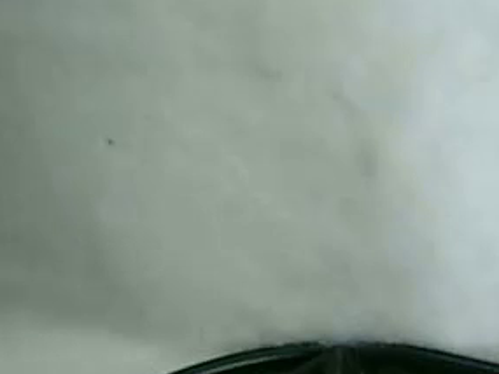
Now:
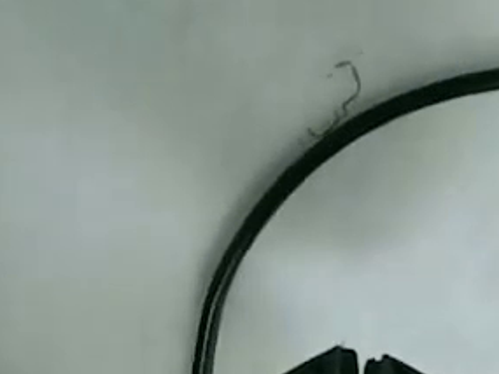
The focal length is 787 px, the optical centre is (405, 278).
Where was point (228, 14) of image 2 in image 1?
out of view
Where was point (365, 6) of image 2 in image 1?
[169, 343]
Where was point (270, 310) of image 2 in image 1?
out of view
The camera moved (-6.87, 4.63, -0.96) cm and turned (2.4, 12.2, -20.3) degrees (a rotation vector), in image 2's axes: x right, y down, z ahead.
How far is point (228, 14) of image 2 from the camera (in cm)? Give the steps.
Match in image 1: out of view, so can't triangulate
Depth by eye ≈ 14.4 cm
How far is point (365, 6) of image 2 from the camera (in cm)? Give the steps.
Match in image 1: (169, 343)
Lens distortion: small
With the camera's turn undone = (169, 343) rotated by (-2.4, -12.2, 20.3) degrees = (-42, 258)
Disparity in x = -42 - 365 = -407 px
Pixels from centre = -42 - 405 = -447 px
Depth = (focal length · move right - pixels from centre · move ahead) / disparity = (787 · (-6.87) - (-447) · (-0.96)) / (-407) = (-5406.69 - 429.12) / (-407) = -5835.81 / (-407) = 14.3 cm
